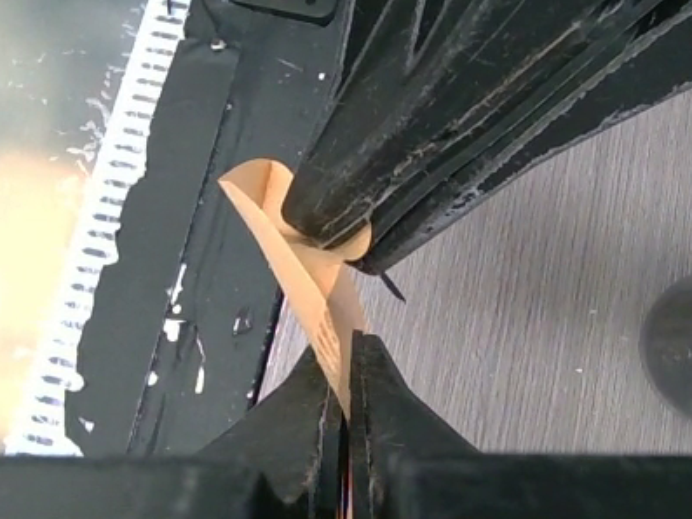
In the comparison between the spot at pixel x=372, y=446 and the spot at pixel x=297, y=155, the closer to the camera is the spot at pixel x=372, y=446.
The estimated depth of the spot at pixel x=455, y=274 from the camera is 0.39 m.
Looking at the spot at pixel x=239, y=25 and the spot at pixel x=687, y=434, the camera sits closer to the spot at pixel x=687, y=434.
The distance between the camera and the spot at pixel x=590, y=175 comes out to 0.40 m.
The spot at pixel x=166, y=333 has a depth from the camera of 0.39 m.
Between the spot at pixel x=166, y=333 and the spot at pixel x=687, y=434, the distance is 0.30 m.
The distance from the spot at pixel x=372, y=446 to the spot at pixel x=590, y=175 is 0.35 m.
